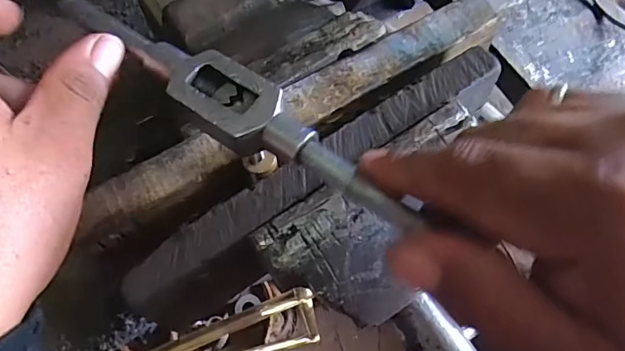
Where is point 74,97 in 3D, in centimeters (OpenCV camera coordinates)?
(-8.8, -2.9, 17.9)

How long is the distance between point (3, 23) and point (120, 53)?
0.049 meters

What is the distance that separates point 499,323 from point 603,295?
0.026 metres

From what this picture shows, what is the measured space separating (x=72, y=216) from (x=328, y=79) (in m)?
0.138

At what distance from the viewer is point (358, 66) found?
0.252 meters

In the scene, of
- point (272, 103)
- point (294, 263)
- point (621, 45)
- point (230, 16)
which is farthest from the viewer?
point (621, 45)

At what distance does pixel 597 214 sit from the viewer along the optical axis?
11.7cm

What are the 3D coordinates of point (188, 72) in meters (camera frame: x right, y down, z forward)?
(-0.049, -0.040, 0.190)

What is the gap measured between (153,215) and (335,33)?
0.133 m

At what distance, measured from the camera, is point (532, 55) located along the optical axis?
1114 mm

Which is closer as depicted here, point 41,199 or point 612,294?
point 612,294

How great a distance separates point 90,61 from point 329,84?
0.112 m

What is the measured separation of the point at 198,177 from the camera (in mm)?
226

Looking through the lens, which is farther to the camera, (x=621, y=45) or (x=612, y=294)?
(x=621, y=45)

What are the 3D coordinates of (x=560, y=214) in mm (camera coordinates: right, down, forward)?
(62, 10, 121)

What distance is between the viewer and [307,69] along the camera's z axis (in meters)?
0.249

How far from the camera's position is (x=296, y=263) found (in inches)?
8.27

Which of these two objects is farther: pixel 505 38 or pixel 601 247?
pixel 505 38

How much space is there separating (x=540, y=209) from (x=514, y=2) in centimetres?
121.6

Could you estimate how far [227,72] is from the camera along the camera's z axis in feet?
0.617

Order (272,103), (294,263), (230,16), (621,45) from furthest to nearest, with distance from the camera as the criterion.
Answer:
1. (621,45)
2. (230,16)
3. (294,263)
4. (272,103)

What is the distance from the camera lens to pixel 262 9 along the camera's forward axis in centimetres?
30.3

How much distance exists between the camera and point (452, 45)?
0.854 ft
